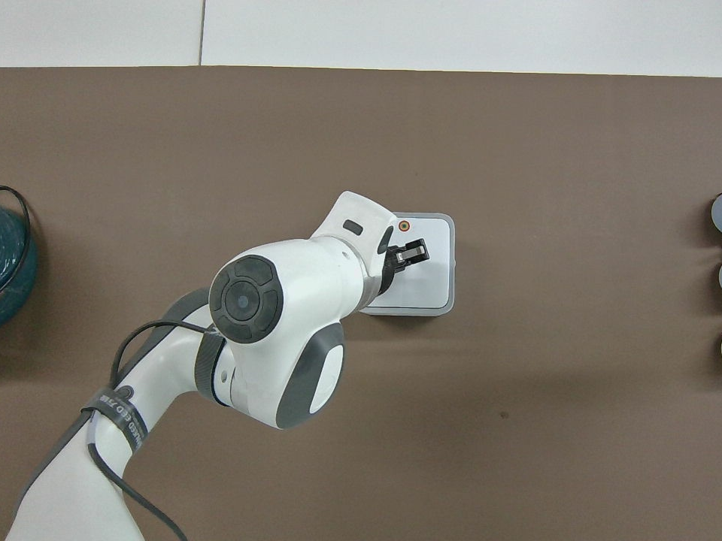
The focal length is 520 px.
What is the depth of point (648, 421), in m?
0.851
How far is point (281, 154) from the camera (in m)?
0.904
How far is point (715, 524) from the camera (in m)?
0.825
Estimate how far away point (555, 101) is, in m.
0.928
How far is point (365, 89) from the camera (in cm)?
92.5
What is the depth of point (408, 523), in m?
0.825
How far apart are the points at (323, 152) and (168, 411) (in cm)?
55.5
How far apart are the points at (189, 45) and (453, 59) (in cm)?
47.9
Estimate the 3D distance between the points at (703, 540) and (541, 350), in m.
0.392
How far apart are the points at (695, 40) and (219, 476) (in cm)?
112.7
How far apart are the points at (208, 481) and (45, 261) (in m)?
0.462
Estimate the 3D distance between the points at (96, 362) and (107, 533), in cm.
58.7
